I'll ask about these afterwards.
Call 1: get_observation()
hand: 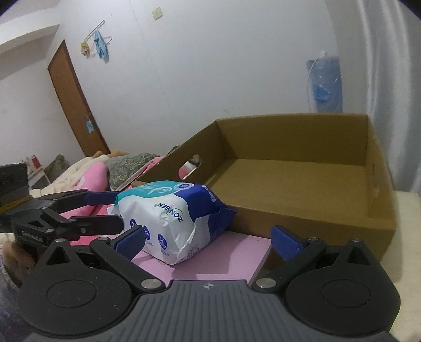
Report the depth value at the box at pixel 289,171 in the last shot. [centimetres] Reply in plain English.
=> It's about 40.0 cm away.
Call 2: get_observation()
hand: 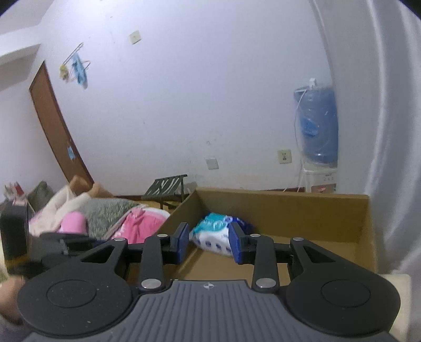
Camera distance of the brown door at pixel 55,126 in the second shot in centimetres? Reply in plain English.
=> Close to 177.6 cm.
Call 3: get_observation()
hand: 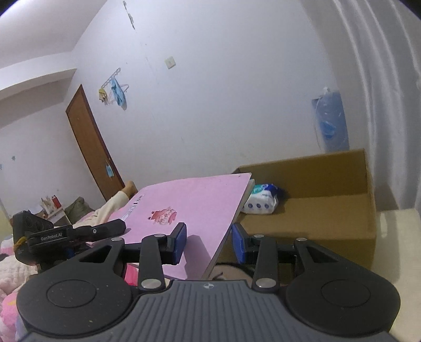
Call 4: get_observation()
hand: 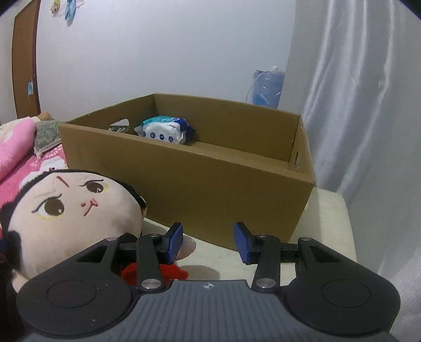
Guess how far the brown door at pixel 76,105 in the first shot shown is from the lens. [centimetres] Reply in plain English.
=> Its depth is about 190.9 cm.
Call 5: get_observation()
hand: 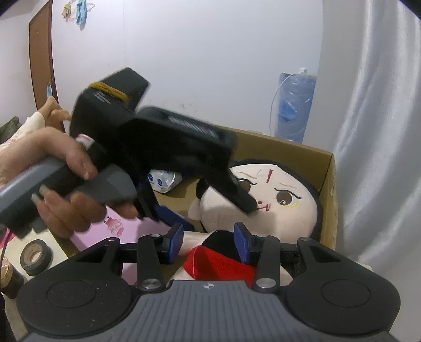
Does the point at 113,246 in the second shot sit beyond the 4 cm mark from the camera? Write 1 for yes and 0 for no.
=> 1
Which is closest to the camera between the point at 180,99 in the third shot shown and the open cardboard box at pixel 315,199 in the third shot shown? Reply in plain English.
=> It's the open cardboard box at pixel 315,199 in the third shot shown.
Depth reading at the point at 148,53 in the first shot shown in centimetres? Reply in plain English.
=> I'd say 123.7 cm.
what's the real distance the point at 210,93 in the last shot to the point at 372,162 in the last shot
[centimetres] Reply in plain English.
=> They're about 101.1 cm apart.
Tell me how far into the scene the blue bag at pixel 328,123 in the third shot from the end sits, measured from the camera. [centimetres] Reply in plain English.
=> Roughly 87.3 cm from the viewpoint.
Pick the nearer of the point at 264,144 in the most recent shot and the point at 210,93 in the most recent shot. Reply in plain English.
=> The point at 264,144 in the most recent shot, I think.
